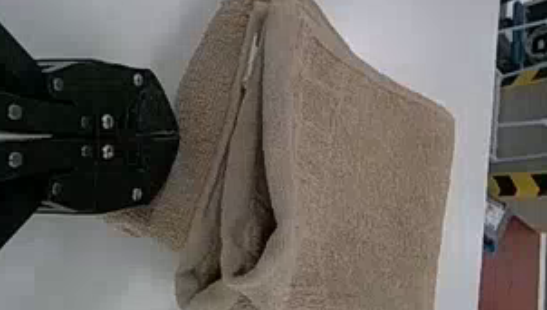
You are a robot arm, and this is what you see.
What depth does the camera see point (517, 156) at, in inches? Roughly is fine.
74 inches
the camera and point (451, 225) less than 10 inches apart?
no
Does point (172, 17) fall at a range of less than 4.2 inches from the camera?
no
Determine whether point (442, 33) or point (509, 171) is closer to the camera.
point (442, 33)
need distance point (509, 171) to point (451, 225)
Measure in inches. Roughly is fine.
74 inches
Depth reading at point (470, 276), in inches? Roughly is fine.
15 inches
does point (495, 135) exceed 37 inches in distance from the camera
yes
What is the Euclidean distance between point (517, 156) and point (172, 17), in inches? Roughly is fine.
83 inches
